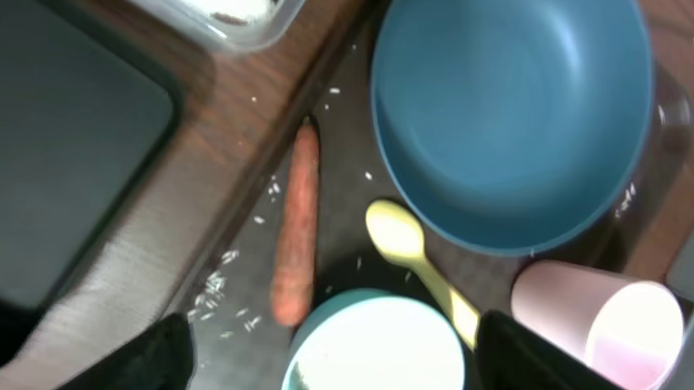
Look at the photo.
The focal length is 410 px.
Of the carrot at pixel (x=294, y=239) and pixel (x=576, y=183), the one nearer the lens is the carrot at pixel (x=294, y=239).
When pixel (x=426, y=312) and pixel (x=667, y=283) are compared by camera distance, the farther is pixel (x=667, y=283).
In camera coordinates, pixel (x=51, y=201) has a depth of 226 mm.
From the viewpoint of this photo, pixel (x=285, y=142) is 261 mm away.
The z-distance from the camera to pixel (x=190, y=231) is 254 mm.
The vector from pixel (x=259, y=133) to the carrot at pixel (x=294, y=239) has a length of 71 mm.
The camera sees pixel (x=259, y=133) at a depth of 258 mm.
